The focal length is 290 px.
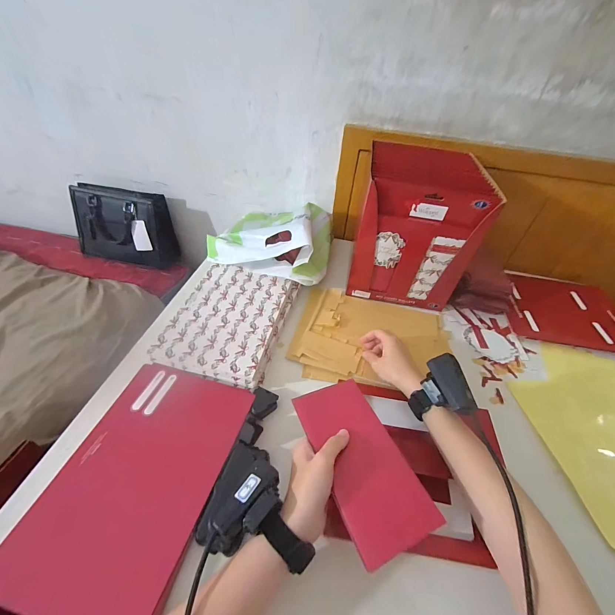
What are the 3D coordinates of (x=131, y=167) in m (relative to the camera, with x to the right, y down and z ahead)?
(-0.481, -0.383, 0.794)

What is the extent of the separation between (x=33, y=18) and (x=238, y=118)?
482mm

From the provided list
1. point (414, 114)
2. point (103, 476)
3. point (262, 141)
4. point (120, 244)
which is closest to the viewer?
point (103, 476)

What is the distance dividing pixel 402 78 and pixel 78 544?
2.839ft

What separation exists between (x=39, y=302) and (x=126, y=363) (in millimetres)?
395

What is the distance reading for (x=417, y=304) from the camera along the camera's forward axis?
0.598 meters

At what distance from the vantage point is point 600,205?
2.112 ft

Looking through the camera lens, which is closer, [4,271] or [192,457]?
[192,457]

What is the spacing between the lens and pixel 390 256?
0.529m

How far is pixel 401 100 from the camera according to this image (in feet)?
1.928

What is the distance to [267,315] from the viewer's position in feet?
1.703

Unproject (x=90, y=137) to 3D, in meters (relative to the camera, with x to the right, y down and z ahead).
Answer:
(-0.574, -0.451, 0.768)

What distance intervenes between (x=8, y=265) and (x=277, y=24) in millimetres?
884

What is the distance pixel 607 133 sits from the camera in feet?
1.846

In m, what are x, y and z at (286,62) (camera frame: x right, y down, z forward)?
(-0.042, -0.497, 0.589)

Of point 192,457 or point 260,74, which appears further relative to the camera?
point 260,74

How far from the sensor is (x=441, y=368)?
0.360 meters

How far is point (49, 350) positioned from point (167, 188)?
0.499m

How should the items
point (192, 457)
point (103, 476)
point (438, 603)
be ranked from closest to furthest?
point (438, 603)
point (103, 476)
point (192, 457)

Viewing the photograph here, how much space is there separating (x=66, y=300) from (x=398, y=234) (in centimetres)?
76.0

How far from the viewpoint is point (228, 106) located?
66.8 cm

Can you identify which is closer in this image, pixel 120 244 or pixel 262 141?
pixel 262 141

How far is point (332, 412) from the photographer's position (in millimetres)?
359
